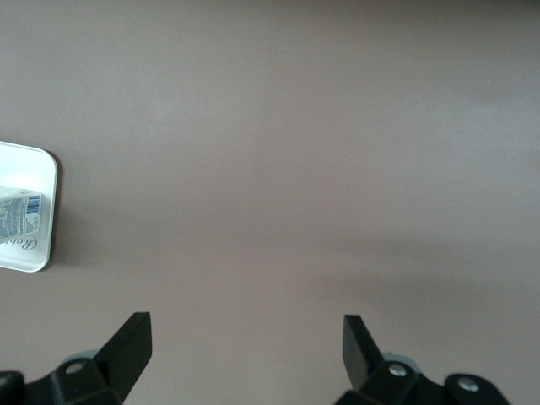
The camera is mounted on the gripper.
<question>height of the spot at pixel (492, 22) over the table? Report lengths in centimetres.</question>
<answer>0.0</answer>
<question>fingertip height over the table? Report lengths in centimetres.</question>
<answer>39.3</answer>
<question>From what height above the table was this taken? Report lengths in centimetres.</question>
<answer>54.6</answer>
